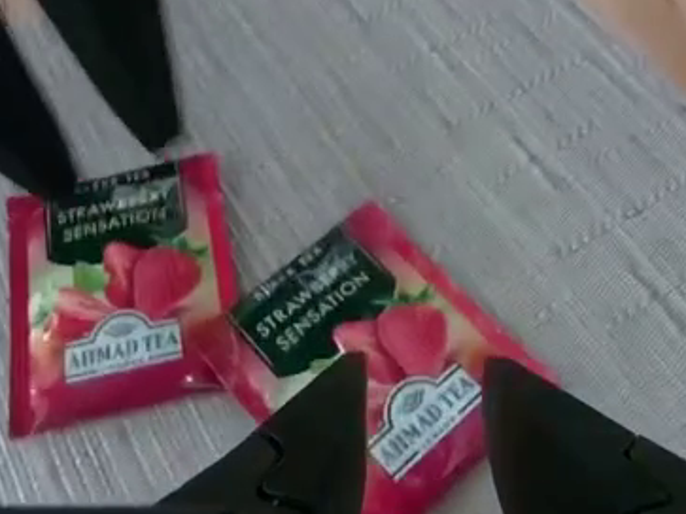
In the real world, how wide is the red strawberry tea sachet @ x=121, y=259? Round it.
=> Somewhere near 7 cm.
Where along the depth axis is the red strawberry tea sachet @ x=121, y=259, counting from the camera? Round it.
=> It's about 18 cm away.
